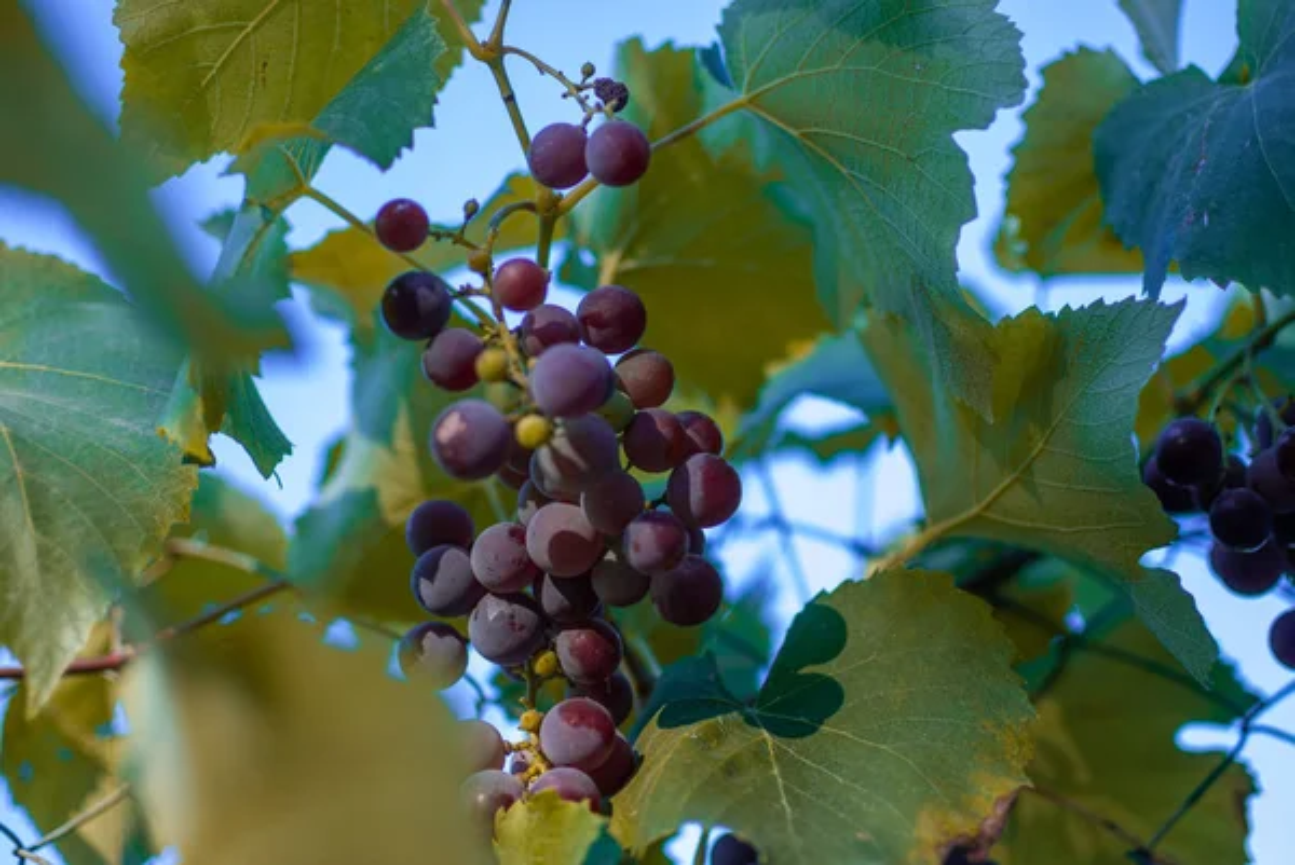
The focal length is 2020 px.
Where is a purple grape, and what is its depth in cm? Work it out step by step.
Pixel: (577, 456)
Edges: (540, 482), (611, 430)
Size in the image = √((611 − 540)² + (482 − 430)²) = 88 px
Physical size ≈ 1.6 cm
Depth = focal length × physical size ÷ size in the image = 2020 × 1.6 ÷ 88 = 36.7 cm
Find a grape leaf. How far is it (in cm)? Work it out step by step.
Pixel: (1054, 451)
Edges: (894, 322), (1214, 658)
Size in the image = √((1214 − 894)² + (658 − 322)²) = 464 px
Physical size ≈ 10.6 cm
Depth = focal length × physical size ÷ size in the image = 2020 × 10.6 ÷ 464 = 46.1 cm
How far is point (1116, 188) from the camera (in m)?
0.53
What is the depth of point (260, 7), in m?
0.46
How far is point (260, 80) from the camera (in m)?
0.47
